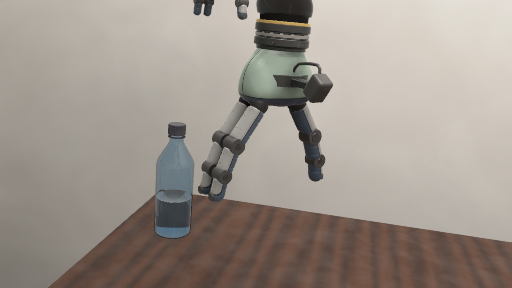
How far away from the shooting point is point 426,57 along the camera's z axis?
3.879ft

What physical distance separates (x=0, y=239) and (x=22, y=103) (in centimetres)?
47.5

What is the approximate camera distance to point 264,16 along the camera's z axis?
1.615ft

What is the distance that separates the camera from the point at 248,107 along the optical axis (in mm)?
501

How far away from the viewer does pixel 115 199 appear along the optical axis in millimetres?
1440

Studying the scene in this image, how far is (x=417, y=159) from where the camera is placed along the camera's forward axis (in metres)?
1.246

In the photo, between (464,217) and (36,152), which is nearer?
(464,217)

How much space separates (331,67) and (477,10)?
1.209ft

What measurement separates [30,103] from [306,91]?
119.5 centimetres

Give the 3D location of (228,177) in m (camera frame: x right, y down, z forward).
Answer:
(-0.029, 0.035, 0.496)

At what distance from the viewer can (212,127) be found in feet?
4.360

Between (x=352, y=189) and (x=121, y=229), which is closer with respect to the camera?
(x=121, y=229)

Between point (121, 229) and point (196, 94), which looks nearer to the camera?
point (121, 229)

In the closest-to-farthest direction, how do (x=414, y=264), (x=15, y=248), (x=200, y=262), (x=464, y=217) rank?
1. (x=200, y=262)
2. (x=414, y=264)
3. (x=464, y=217)
4. (x=15, y=248)

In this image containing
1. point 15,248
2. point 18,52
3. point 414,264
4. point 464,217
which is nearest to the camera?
point 414,264

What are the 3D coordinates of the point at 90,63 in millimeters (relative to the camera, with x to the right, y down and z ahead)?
(-471, -229, 1351)

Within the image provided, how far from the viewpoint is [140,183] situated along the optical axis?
1412mm

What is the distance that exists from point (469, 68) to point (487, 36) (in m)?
0.084

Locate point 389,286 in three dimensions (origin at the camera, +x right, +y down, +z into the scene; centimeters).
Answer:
(20.9, 22.3, 74.2)

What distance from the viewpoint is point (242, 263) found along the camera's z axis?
772 mm

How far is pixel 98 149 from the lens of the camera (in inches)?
55.54

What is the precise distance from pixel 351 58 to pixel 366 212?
42.1 centimetres

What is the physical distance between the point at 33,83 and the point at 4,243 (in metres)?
0.555
